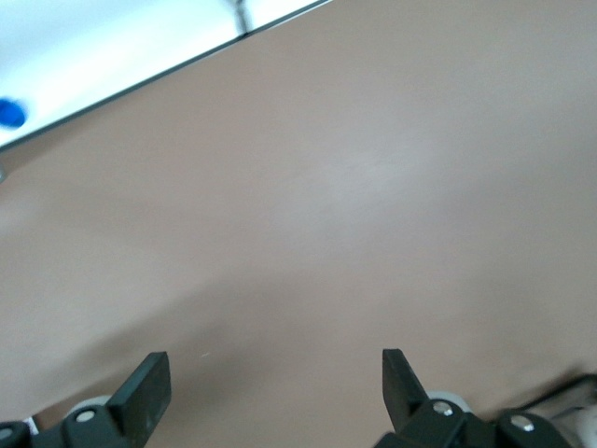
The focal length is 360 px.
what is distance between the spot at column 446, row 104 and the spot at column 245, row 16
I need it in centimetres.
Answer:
31.8
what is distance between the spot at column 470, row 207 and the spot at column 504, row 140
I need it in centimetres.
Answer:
11.3
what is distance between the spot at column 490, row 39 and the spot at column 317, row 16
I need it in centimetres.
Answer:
26.0
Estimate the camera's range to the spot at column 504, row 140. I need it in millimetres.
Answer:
531
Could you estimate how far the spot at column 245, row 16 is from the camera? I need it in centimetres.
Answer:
51.3
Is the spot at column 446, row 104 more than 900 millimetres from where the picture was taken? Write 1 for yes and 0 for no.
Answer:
0
